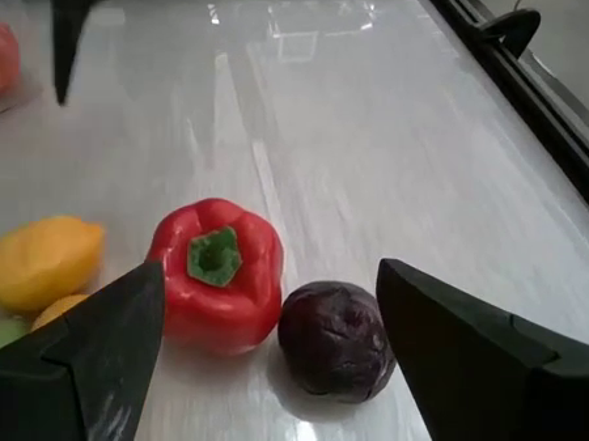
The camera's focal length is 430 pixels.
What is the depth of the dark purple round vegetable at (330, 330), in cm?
21.3
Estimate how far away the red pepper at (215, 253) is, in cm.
21.6
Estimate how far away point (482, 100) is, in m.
0.400
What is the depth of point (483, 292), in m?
0.281
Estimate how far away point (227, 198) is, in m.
0.320
